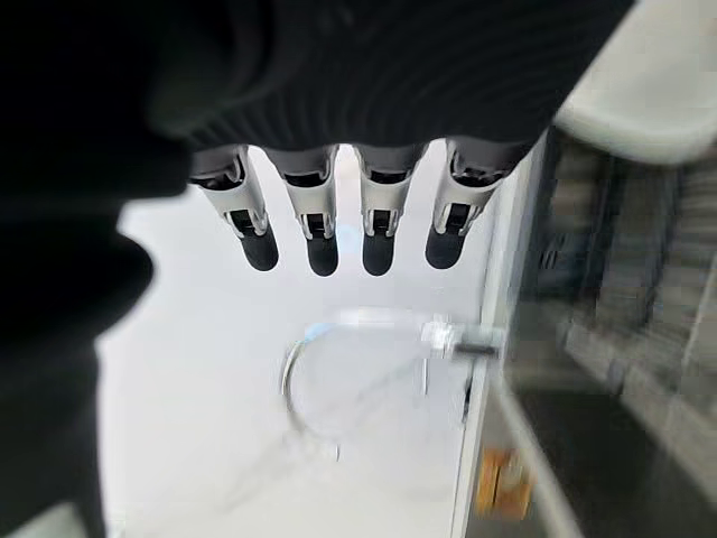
Prompt: Please identify which of pixel (298, 207) and pixel (183, 355) is nearest the camera.
Options: pixel (183, 355) | pixel (298, 207)
Response: pixel (298, 207)

Prompt: How much farther into the scene does pixel (202, 353) lie than pixel (561, 81)?
Options: 581 mm | 270 mm | 1253 mm
Response: 581 mm

Prompt: pixel (344, 288) further from lens than pixel (458, 209)
Options: Yes | No
Response: Yes

Prompt: How far back from the lens is pixel (220, 466)?
Options: 238 mm | 724 mm | 1264 mm | 415 mm
Response: 724 mm

Prompt: What is the true 3D distance from pixel (458, 209) to pixel (298, 207)?
Options: 138 mm | 209 mm | 91 mm | 61 mm
Response: 61 mm

